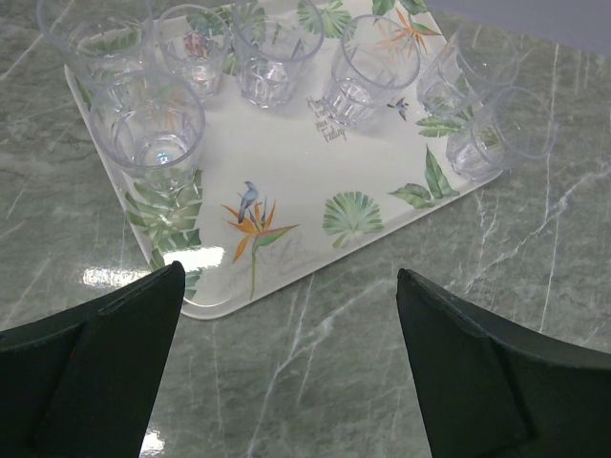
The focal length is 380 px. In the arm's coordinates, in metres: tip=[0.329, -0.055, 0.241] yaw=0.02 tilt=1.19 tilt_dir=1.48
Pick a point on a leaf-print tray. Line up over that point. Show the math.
Leaf-print tray: pixel (293, 190)
Where the gripper would land: (232, 315)
Gap right in the picture ≈ 0.054 m
Gap up in the picture ≈ 0.130 m
Picture right, in the arm's axes = (cos(yaw), sin(yaw)) = (cos(0.02), sin(0.02)) = (1.000, 0.020)
Picture up, in the arm's axes = (-sin(yaw), cos(yaw)) = (-0.020, 1.000)
Move = gap right · picture right + gap up · picture up = 0.054 · (1.000, 0.020) + 0.130 · (-0.020, 1.000) = (0.051, 0.131) m
Goal = tip + move = (0.329, -0.055) + (0.051, 0.131) = (0.380, 0.076) m
Distance to move = √(0.051² + 0.131²) = 0.141 m
Lined up before the move (within 0.02 m)? 0.141 ≥ 0.02, so no
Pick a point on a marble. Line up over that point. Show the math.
Marble: pixel (302, 374)
Where the gripper would land: (232, 315)
Gap right in the picture ≈ 0.071 m
Gap up in the picture ≈ -0.054 m
Picture right, in the arm's axes = (cos(yaw), sin(yaw)) = (cos(0.02), sin(0.02)) = (1.000, 0.020)
Picture up, in the arm's axes = (-sin(yaw), cos(yaw)) = (-0.020, 1.000)
Move = gap right · picture right + gap up · picture up = 0.071 · (1.000, 0.020) + (-0.054) · (-0.020, 1.000) = (0.072, -0.053) m
Goal = tip + move = (0.329, -0.055) + (0.072, -0.053) = (0.401, -0.108) m
Distance to move = √(0.072² + (-0.053)²) = 0.089 m
Lined up before the move (within 0.02 m)? 0.089 ≥ 0.02, so no
